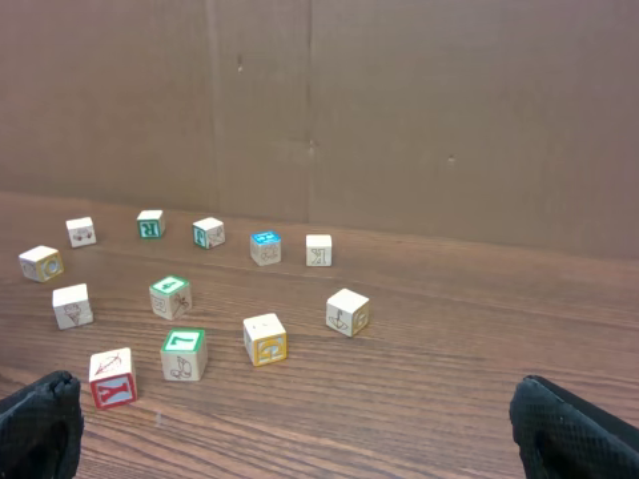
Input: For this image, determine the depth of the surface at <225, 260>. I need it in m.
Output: The distance from the camera to the surface at <225, 260> is 0.541 m.
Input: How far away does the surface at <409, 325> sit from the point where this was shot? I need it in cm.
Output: The surface at <409, 325> appears at a camera distance of 42.6 cm.
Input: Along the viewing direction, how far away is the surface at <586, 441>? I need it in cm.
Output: Seen from the camera, the surface at <586, 441> lies at a depth of 7.2 cm.
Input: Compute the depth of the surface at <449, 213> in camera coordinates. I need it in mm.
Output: Relative to the camera, the surface at <449, 213> sits at a depth of 595 mm.
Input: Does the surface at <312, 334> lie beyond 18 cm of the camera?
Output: yes
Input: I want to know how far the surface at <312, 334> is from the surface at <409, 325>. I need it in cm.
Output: From the surface at <312, 334> to the surface at <409, 325> it is 9.6 cm.
